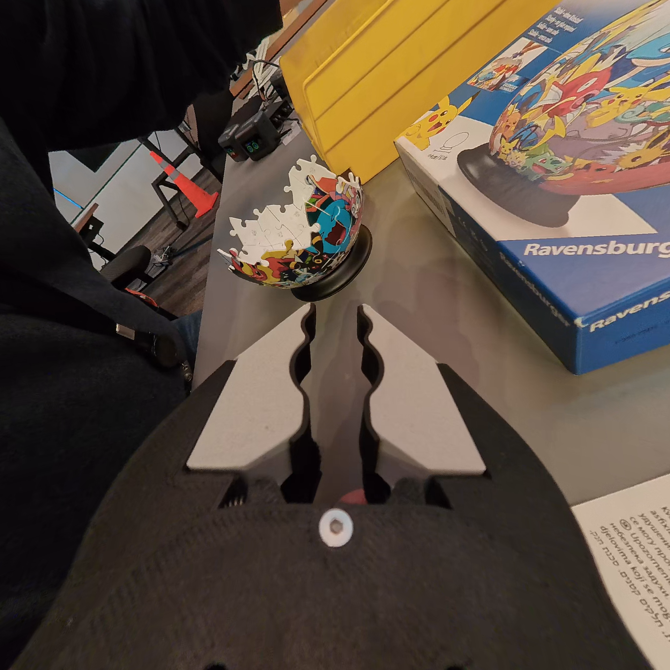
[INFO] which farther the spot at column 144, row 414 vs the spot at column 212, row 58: The spot at column 212, row 58
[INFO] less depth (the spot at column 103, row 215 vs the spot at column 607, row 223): The spot at column 607, row 223
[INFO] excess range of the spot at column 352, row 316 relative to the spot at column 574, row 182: 10.2 centimeters
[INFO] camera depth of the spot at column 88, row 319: 22.8 centimeters
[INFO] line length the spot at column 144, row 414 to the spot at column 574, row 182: 31.4 centimeters
